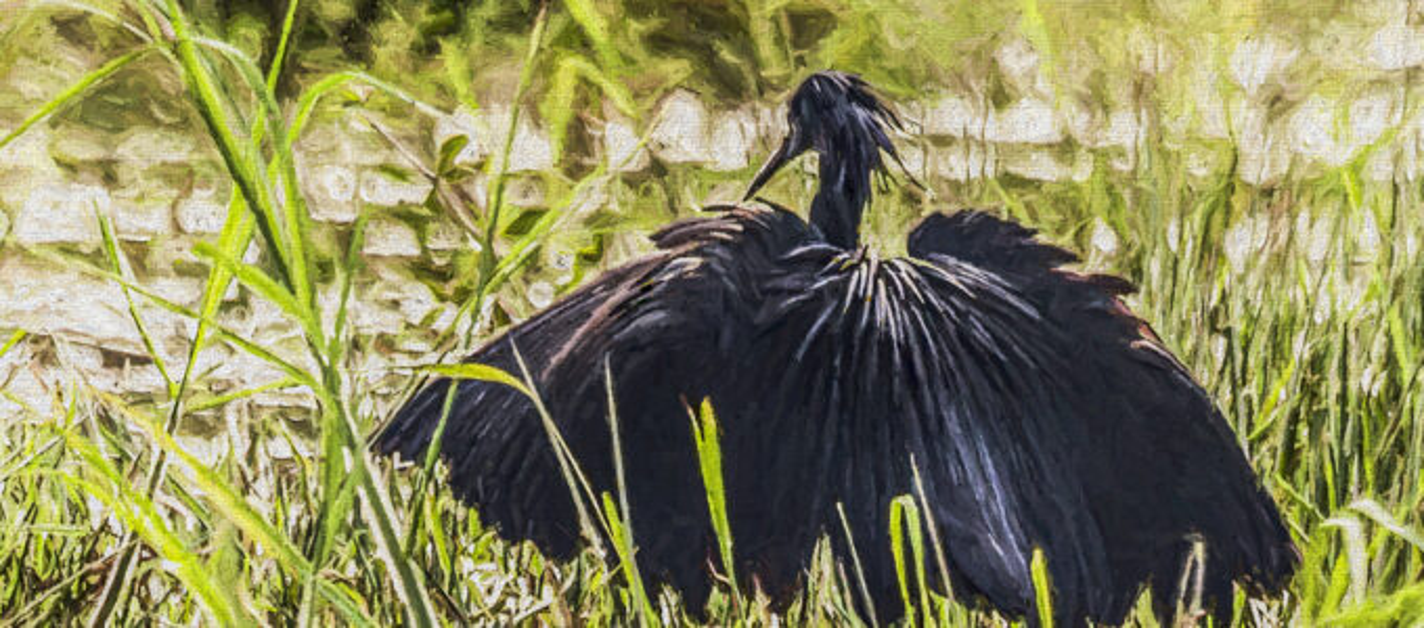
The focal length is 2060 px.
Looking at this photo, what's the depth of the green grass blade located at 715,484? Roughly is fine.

The distance between the lens and the green grass blade located at 715,484 is 1.23 m.

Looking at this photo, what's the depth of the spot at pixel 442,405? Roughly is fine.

The distance between the lens and the spot at pixel 442,405 is 1.47 m.

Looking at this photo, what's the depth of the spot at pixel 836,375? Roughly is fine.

The distance between the lens and the spot at pixel 836,375 is 1.40 m.

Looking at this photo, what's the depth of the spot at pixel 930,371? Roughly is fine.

The distance between the lens and the spot at pixel 930,371 is 1.40 m.

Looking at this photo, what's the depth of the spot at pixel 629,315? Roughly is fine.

The distance between the lens and the spot at pixel 629,315 is 1.43 m.

